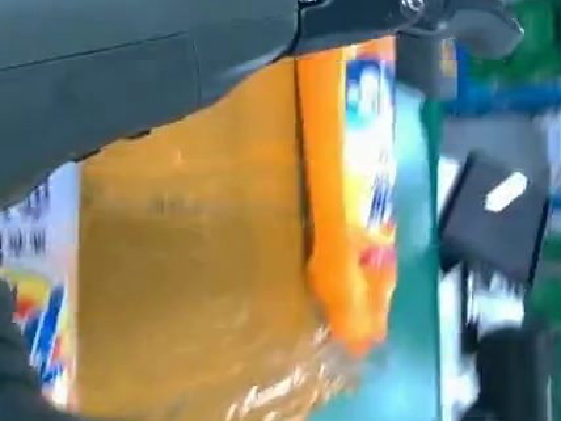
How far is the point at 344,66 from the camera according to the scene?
41.4 centimetres

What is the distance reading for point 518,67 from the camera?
2.461m

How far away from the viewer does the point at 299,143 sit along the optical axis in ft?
1.513

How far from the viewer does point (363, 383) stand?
0.577m

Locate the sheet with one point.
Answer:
(192, 303)

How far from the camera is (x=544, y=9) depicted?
2.387m
